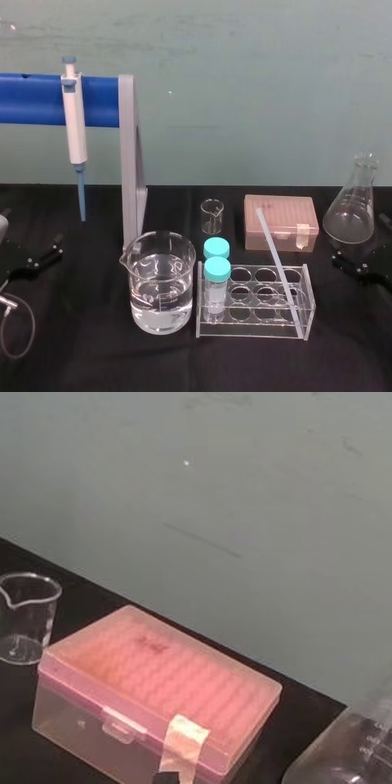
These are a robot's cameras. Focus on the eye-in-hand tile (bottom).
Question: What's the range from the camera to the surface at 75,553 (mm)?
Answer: 805 mm

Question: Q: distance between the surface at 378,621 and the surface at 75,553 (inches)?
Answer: 17.1 in

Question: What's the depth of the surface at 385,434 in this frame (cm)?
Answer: 58.0 cm

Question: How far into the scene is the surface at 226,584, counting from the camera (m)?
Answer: 0.719 m

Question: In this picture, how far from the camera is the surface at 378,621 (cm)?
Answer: 64.7 cm

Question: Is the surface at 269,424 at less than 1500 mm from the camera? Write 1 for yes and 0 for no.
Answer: 1

